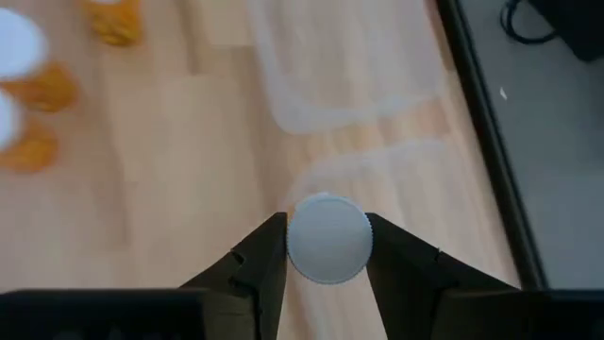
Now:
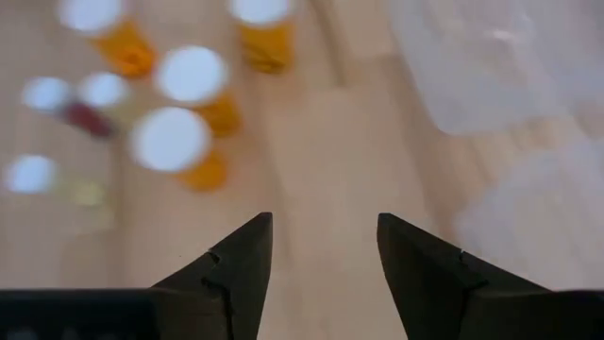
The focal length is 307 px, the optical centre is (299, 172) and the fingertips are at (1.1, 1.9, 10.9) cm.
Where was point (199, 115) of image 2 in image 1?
[10, 93]
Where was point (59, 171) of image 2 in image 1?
out of view
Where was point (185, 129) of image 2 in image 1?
out of view
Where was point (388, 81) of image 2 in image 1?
[241, 74]
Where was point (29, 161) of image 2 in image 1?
out of view
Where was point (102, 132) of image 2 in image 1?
out of view
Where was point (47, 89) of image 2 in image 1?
out of view
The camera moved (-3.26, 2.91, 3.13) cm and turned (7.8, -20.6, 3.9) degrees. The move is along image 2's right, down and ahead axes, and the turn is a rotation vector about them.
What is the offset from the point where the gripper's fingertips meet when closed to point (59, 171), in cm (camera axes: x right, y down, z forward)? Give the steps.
In image 1: out of view, so can't triangulate
Depth by eye ≈ 21.4 cm
Right of the camera ≈ -16.9 cm
Down from the camera ≈ 0.0 cm
From the fingertips = (right, down, depth) − fingertips = (-16.9, 0.0, 21.4) − (1.1, 1.9, 10.9) = (-18.0, -1.9, 10.5) cm
Between the fingers? no
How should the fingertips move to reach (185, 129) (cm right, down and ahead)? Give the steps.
In image 1: out of view, so can't triangulate
Depth by eye ≈ 19.9 cm
Right of the camera = (x − centre x) × depth ÷ focal length = (185 − 299) × 19.9 ÷ 307 = -7.4 cm
Down from the camera = (y − centre y) × depth ÷ focal length = (129 − 172) × 19.9 ÷ 307 = -2.8 cm
From the fingertips = (right, down, depth) − fingertips = (-7.4, -2.8, 19.9) − (1.1, 1.9, 10.9) = (-8.5, -4.7, 9.0) cm
Between the fingers? no
